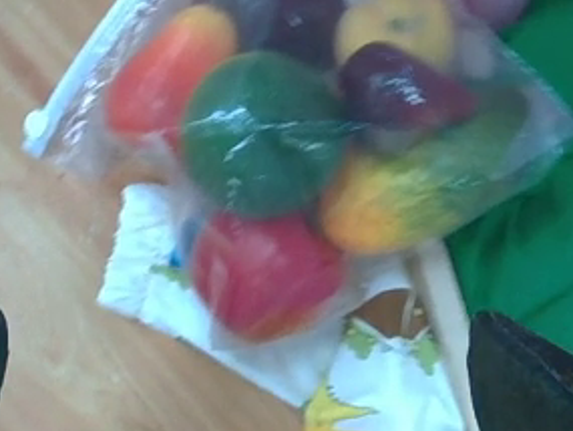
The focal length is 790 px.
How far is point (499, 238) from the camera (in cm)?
43.9
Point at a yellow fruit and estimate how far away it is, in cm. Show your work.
Pixel: (409, 13)
Endpoints: (341, 20), (453, 27)
Size in pixels = sqrt((453 - 341)^2 + (27 - 20)^2) = 112 px
Actual size ≈ 5.7 cm
Distance from the camera = focal length * actual size / size in pixels = 790 * 5.7 / 112 = 40.2 cm
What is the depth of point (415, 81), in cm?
35.4
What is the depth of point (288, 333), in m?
0.395
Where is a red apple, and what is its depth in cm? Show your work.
Pixel: (266, 274)
Endpoints: (208, 224), (317, 320)
Size in pixels = sqrt((317 - 208)^2 + (320 - 224)^2) = 145 px
Actual size ≈ 7.2 cm
Distance from the camera = focal length * actual size / size in pixels = 790 * 7.2 / 145 = 39.2 cm
